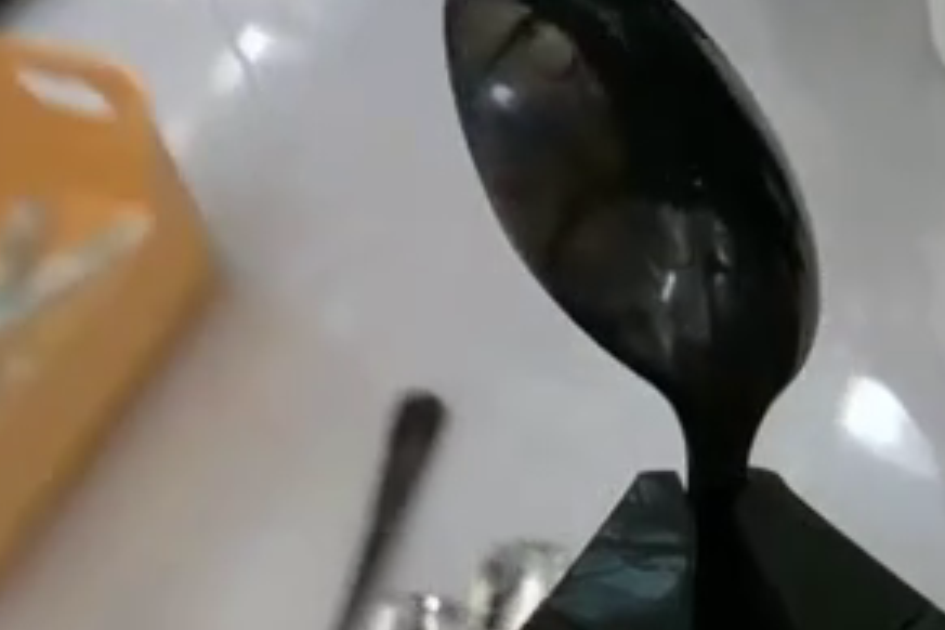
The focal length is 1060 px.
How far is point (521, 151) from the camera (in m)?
0.100
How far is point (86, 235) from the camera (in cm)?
43.8
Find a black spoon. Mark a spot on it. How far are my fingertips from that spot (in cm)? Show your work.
Where the fingertips would meet: at (677, 531), depth ≈ 11.0 cm
Black spoon: at (625, 157), depth ≈ 9.6 cm
Forward = object depth − fingertip depth = 9.6 − 11.0 = -1.4 cm
Right of the fingertips ≈ -0.6 cm
Down from the fingertips ≈ -3.6 cm
Straight-line distance = √(forward² + right² + down²) = √((-1.4)² + (-0.6)² + (-3.6)²) = 3.9 cm
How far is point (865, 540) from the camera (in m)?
0.308
